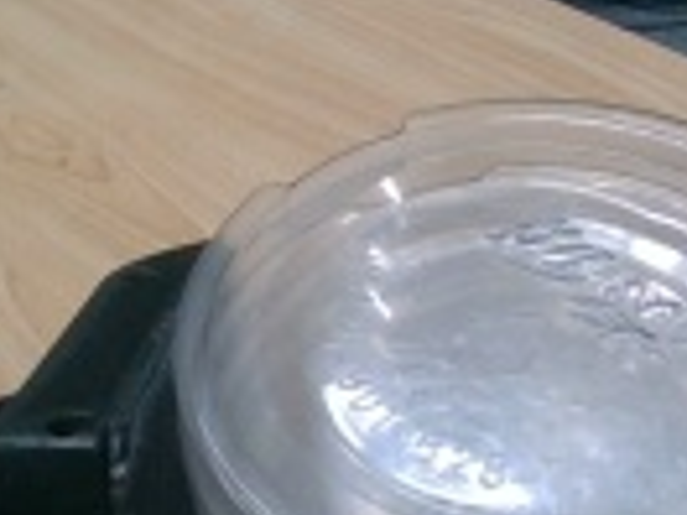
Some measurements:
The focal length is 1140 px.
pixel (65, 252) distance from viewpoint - 38.0 cm.
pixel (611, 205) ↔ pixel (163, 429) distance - 4.1 cm.
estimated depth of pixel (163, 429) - 7.9 cm.
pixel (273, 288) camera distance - 8.9 cm.
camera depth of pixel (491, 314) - 8.6 cm.
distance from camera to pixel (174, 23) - 48.2 cm.
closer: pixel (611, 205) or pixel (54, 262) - Pixel (611, 205).
